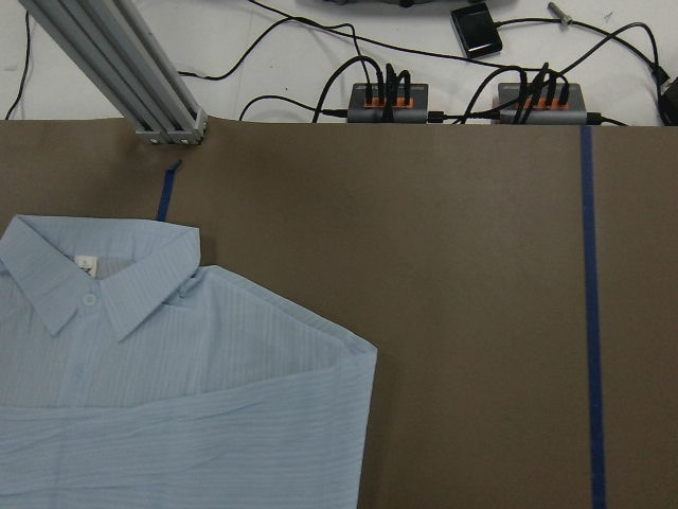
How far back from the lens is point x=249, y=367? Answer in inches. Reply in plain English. Point x=249, y=367 sits 16.9 inches from the camera.
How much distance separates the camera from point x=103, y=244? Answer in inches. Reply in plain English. Point x=103, y=244 has a depth from the camera of 19.1 inches.
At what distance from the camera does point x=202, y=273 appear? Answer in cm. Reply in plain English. Along the camera's viewing axis, point x=202, y=273 is 46.0 centimetres out.
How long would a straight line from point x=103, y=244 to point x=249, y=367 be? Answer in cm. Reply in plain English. A straight line from point x=103, y=244 to point x=249, y=367 would be 19.7 centimetres long.
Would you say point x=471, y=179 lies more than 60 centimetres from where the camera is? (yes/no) no
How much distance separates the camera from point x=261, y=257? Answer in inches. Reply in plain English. The distance between the lens and point x=261, y=257 is 18.1 inches.
